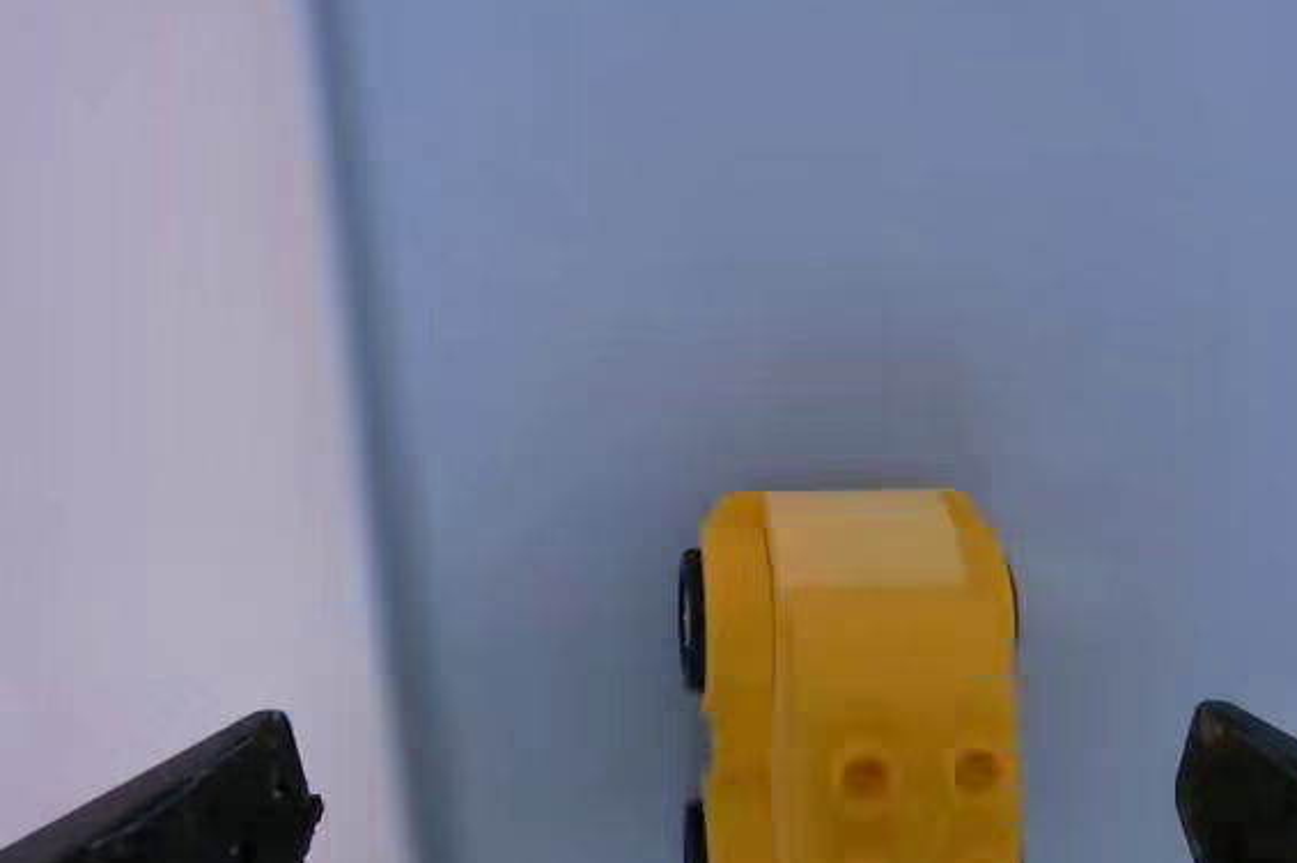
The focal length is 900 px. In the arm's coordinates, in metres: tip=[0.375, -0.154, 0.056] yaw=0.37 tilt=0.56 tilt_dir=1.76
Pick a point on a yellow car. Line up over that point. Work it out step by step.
Yellow car: pixel (887, 648)
Going straight down, the gripper lands at: (714, 681)
Offset right in the image ≈ 0.025 m
Offset up in the image ≈ 0.006 m
Image right, in the arm's axes = (cos(yaw), sin(yaw)) = (cos(0.37), sin(0.37)) = (0.932, 0.362)
Image up, in the arm's axes = (-sin(yaw), cos(yaw)) = (-0.362, 0.932)
Move = offset right × image right + offset up × image up = 0.025 × (0.932, 0.362) + 0.006 × (-0.362, 0.932) = (0.021, 0.015) m
Goal = tip + move = (0.375, -0.154) + (0.021, 0.015) = (0.396, -0.139) m
Length of the move = √(0.021² + 0.015²) = 0.026 m
Lined up to begin with (within 0.02 m)? 0.026 ≥ 0.02, so no
